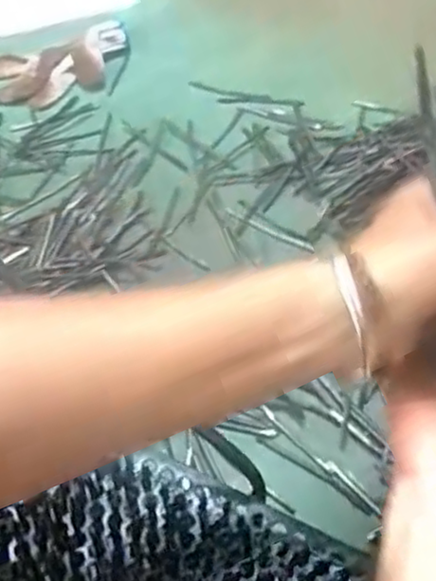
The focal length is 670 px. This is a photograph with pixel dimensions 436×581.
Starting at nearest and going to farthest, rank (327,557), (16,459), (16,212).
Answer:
1. (16,459)
2. (327,557)
3. (16,212)

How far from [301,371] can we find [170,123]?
50.9 centimetres

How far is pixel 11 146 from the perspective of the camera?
2.329 feet

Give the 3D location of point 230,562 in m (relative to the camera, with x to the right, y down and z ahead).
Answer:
(0.008, 0.145, 0.361)

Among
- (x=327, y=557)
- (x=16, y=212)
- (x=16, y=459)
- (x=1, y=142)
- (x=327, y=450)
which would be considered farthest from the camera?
(x=1, y=142)

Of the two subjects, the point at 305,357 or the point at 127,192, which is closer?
the point at 305,357

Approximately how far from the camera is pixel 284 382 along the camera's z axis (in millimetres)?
284

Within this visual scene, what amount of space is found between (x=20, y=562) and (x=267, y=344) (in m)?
0.192

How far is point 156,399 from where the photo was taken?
261 mm

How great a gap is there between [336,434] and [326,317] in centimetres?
24.8

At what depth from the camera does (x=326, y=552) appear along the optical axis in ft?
1.182

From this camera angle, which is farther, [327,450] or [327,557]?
[327,450]

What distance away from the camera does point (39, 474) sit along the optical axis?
257 millimetres

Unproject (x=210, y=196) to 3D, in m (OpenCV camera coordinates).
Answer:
(-0.006, -0.092, 0.659)

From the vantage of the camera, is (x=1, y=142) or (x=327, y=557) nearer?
(x=327, y=557)

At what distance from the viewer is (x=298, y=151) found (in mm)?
703

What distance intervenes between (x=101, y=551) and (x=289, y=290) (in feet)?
0.617

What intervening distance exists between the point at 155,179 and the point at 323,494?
13.82 inches

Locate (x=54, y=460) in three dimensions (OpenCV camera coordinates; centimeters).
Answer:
(-6.0, 6.3, 25.5)

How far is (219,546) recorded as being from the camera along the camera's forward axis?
366 millimetres

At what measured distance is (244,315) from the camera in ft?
0.894

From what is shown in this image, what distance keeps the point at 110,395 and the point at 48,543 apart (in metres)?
0.156

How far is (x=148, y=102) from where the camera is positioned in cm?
74.5
